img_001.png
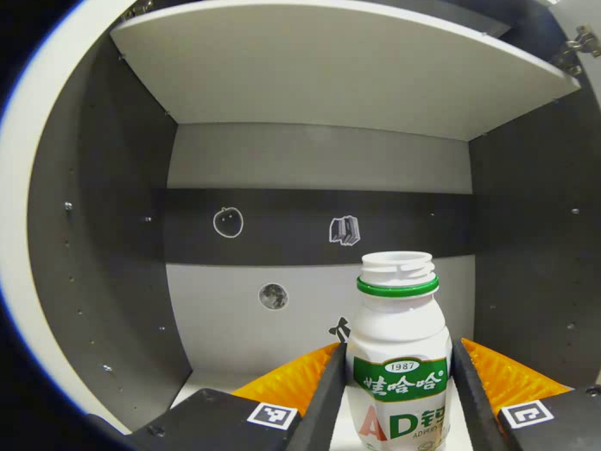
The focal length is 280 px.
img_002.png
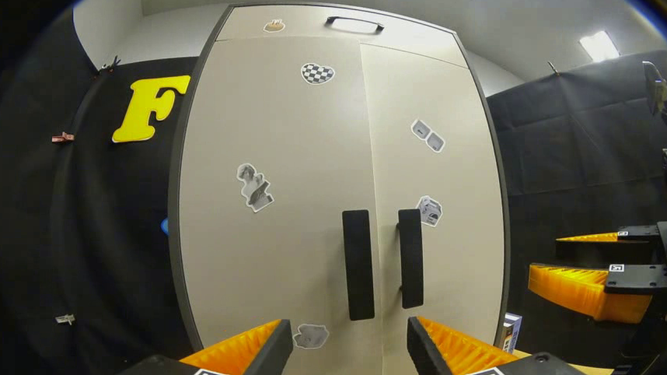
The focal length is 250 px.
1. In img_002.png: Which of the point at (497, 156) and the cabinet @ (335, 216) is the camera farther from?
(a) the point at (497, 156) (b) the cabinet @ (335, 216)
(a)
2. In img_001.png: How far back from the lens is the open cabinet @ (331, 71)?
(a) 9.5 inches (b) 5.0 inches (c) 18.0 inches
(a)
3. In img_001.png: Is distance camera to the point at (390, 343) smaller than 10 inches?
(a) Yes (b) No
(a)
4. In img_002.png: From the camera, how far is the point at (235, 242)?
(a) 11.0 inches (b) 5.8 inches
(a)
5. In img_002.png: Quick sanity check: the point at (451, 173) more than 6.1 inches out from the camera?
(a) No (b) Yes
(b)
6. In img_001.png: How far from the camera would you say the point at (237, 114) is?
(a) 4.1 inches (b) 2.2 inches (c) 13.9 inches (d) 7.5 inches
(c)
